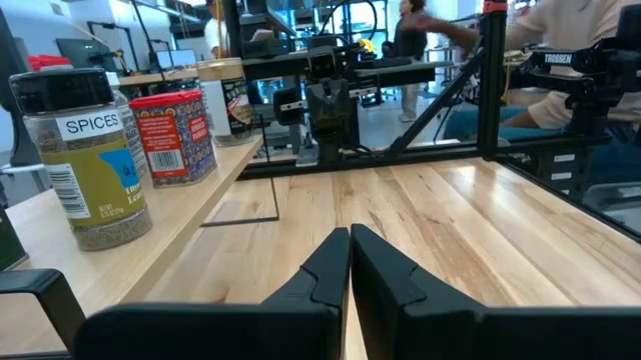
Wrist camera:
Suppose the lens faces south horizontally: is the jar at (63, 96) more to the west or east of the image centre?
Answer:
east
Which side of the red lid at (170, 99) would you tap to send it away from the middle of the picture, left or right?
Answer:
right
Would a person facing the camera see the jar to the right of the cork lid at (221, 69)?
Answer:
yes
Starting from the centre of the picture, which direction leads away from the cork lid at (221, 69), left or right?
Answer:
right
